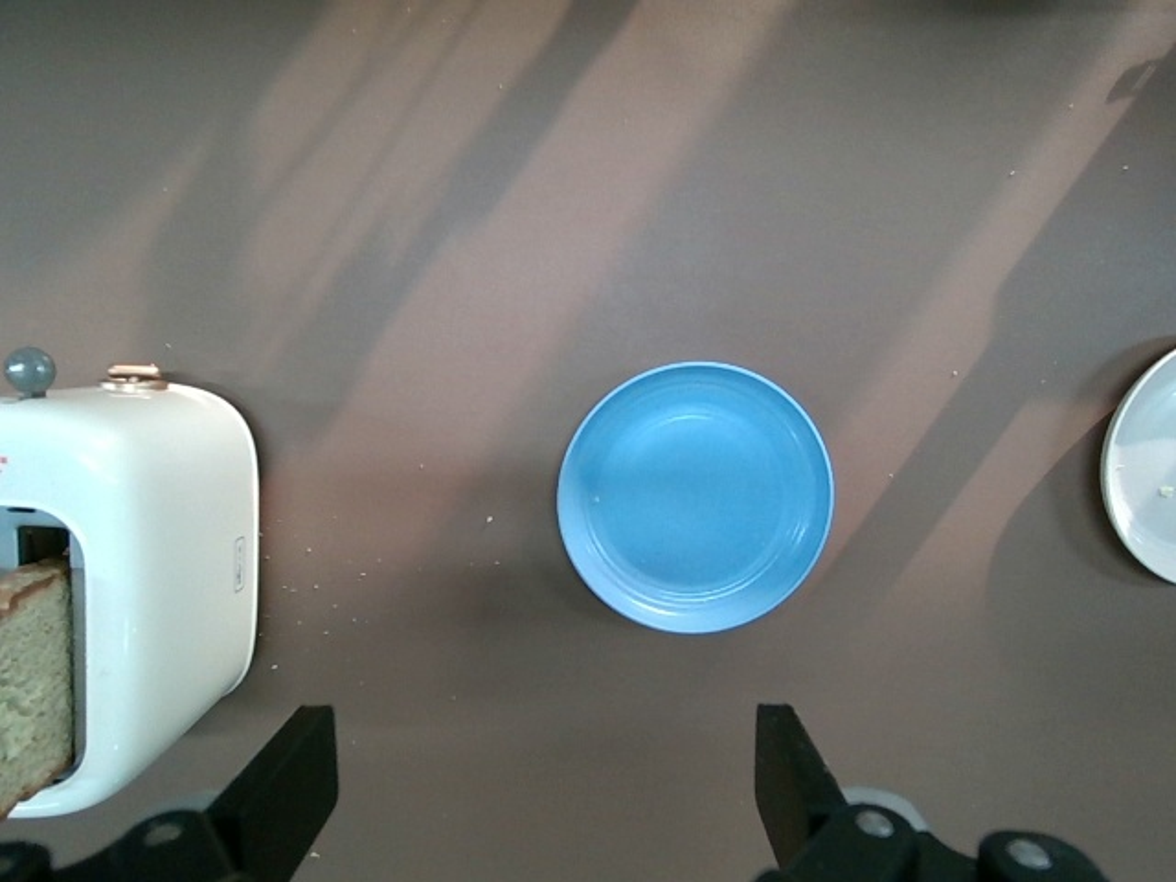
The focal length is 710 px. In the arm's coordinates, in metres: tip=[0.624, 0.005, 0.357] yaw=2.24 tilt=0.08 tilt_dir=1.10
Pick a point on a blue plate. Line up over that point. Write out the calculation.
Blue plate: pixel (695, 476)
Going straight down, the gripper lands at: (563, 460)
Gap right in the image ≈ 0.098 m
Gap up in the image ≈ -0.019 m
Image right, in the arm's axes = (cos(yaw), sin(yaw)) = (cos(2.24), sin(2.24)) = (-0.620, 0.784)
Image up, in the arm's axes = (-sin(yaw), cos(yaw)) = (-0.784, -0.620)
Move = gap right × image right + gap up × image up = 0.098 × (-0.620, 0.784) + (-0.019) × (-0.784, -0.620) = (-0.046, 0.089) m
Goal = tip + move = (0.624, 0.005) + (-0.046, 0.089) = (0.578, 0.094) m
Length of the move = √((-0.046)² + 0.089²) = 0.100 m
Lined up already (within 0.02 m)? 0.100 ≥ 0.02, so no
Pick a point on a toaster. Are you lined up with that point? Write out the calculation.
Toaster: pixel (129, 473)
Going straight down, the gripper lands at: (563, 460)
Gap right in the image ≈ -0.221 m
Gap up in the image ≈ 0.023 m
Image right, in the arm's axes = (cos(yaw), sin(yaw)) = (cos(2.24), sin(2.24)) = (-0.620, 0.784)
Image up, in the arm's axes = (-sin(yaw), cos(yaw)) = (-0.784, -0.620)
Move = gap right × image right + gap up × image up = -0.221 × (-0.620, 0.784) + 0.023 × (-0.784, -0.620) = (0.119, -0.188) m
Goal = tip + move = (0.624, 0.005) + (0.119, -0.188) = (0.743, -0.183) m
Length of the move = √(0.119² + (-0.188)²) = 0.222 m
Lined up (within 0.02 m)? 0.222 ≥ 0.02, so no
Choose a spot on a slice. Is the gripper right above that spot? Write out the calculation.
Slice: pixel (33, 592)
Going straight down, the gripper lands at: (563, 460)
Gap right in the image ≈ -0.258 m
Gap up in the image ≈ -0.031 m
Image right, in the arm's axes = (cos(yaw), sin(yaw)) = (cos(2.24), sin(2.24)) = (-0.620, 0.784)
Image up, in the arm's axes = (-sin(yaw), cos(yaw)) = (-0.784, -0.620)
Move = gap right × image right + gap up × image up = -0.258 × (-0.620, 0.784) + (-0.031) × (-0.784, -0.620) = (0.184, -0.183) m
Goal = tip + move = (0.624, 0.005) + (0.184, -0.183) = (0.808, -0.178) m
Length of the move = √(0.184² + (-0.183)²) = 0.260 m
Lined up (within 0.02 m)? 0.260 ≥ 0.02, so no
